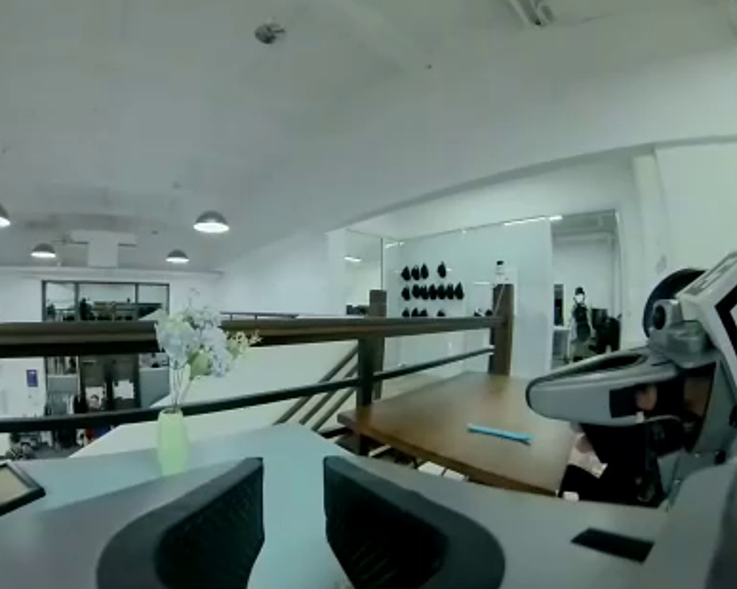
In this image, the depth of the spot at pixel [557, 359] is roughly 3.91 m.
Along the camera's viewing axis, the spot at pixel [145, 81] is 1.87 m out.
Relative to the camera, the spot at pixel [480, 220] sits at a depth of 4.10 m.
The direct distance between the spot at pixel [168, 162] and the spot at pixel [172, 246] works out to 2.14 m.
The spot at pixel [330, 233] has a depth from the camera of 3.84 m.
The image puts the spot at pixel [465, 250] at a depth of 4.31 m.
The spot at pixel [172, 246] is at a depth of 4.68 m.
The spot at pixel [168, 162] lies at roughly 3.10 m from the camera.
